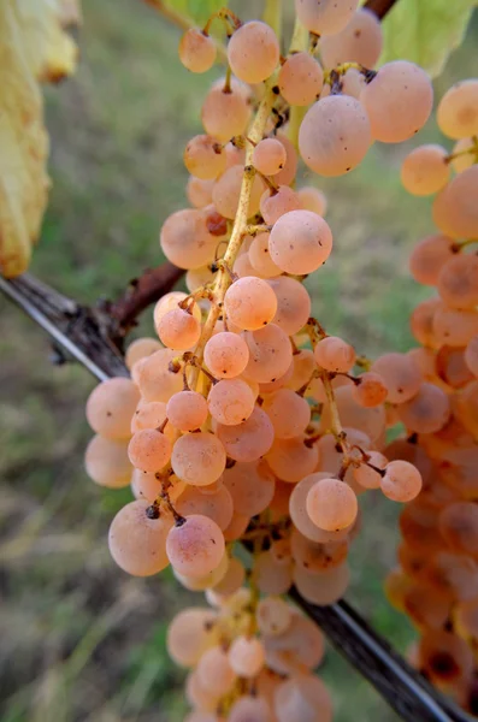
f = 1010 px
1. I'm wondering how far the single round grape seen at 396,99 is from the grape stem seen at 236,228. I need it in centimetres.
3.7 centimetres.
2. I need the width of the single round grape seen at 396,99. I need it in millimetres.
13 millimetres.
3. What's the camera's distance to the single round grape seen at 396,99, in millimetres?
183 millimetres.
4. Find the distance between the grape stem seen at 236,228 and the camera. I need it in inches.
7.2 inches.
